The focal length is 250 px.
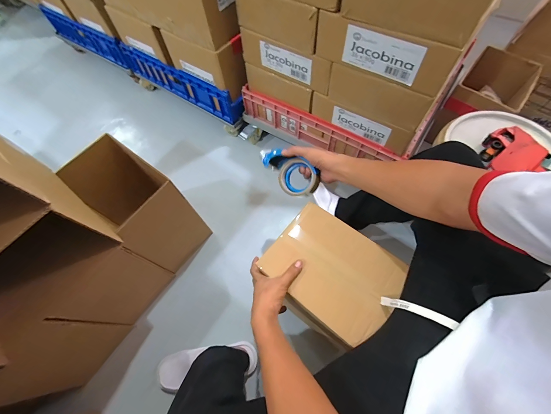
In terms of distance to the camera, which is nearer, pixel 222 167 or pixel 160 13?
pixel 160 13

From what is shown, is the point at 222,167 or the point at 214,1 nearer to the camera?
the point at 214,1

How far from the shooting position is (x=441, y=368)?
0.35 meters

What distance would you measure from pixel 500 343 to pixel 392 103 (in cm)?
58.6

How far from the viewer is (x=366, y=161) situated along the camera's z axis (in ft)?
1.64

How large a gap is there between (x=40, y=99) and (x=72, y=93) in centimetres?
16.8

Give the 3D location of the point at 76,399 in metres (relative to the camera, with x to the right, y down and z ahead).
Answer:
(-0.563, 0.546, 0.719)

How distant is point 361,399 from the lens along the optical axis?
36.3 centimetres

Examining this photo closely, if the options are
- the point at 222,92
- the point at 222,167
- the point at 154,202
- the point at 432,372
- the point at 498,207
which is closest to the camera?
the point at 498,207

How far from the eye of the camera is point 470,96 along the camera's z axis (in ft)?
2.92

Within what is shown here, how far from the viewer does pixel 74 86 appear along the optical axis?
1562 mm

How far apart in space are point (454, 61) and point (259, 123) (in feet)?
2.31

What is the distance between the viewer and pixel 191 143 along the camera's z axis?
1145 mm

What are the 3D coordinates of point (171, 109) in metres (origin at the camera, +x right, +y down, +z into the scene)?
(-0.496, -0.466, 1.215)

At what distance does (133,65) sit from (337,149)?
109.5 centimetres

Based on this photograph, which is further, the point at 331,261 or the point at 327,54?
the point at 327,54

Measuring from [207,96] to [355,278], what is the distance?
95.0 cm

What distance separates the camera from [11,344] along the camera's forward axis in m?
0.55

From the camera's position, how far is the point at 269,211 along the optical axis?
1003 millimetres

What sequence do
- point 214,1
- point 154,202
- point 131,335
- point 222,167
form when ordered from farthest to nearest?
1. point 222,167
2. point 131,335
3. point 214,1
4. point 154,202

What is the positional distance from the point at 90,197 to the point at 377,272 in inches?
33.16

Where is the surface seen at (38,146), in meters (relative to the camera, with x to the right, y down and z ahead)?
(-1.205, -0.307, 1.288)

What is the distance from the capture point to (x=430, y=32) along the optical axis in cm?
52.0
